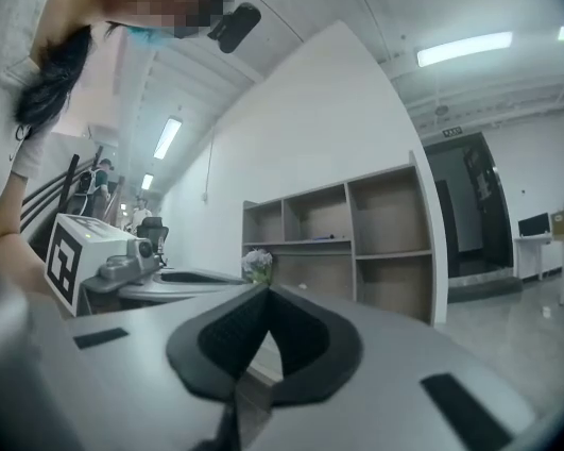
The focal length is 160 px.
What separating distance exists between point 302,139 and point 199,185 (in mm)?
1642

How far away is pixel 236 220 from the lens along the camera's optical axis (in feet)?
4.241

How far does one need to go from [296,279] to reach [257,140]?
1091 mm

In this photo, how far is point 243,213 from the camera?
0.961 m

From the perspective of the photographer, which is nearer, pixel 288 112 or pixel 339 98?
pixel 339 98

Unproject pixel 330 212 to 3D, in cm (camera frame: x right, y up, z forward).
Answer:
(23.3, 6.1, 74.9)

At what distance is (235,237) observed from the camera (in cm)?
128.0

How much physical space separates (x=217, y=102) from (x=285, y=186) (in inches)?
70.97

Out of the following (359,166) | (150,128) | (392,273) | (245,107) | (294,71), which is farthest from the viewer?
(150,128)

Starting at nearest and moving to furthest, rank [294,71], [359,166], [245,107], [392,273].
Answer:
1. [392,273]
2. [359,166]
3. [294,71]
4. [245,107]

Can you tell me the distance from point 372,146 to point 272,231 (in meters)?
0.705

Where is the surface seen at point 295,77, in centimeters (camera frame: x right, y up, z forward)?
(12.4, 119.8, 99.4)

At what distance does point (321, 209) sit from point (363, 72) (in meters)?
0.855

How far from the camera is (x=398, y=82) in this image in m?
1.251

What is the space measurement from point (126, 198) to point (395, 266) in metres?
6.063

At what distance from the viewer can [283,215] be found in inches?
29.88

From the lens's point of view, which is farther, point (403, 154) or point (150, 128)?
point (150, 128)

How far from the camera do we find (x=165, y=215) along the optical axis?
338.8 centimetres

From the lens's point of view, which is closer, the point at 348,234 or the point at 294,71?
the point at 348,234

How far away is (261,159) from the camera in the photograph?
115.3 centimetres

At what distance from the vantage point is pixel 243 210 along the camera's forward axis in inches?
37.87

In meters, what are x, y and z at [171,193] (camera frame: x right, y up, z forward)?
(-2.524, 0.695, 3.177)

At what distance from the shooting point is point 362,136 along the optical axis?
2.191 ft
